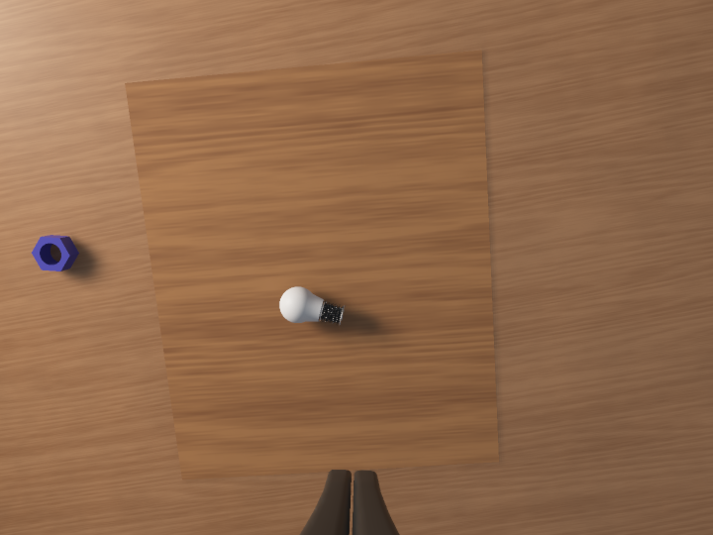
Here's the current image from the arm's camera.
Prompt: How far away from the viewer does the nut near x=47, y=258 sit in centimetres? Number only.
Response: 42.1

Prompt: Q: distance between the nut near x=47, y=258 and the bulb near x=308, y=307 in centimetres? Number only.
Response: 20.8

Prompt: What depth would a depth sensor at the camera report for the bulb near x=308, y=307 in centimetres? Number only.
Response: 40.1

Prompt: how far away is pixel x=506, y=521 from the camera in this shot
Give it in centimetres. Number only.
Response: 45.1

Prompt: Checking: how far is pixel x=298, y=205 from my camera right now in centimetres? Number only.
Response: 41.3

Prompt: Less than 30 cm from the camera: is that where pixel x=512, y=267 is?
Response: No.

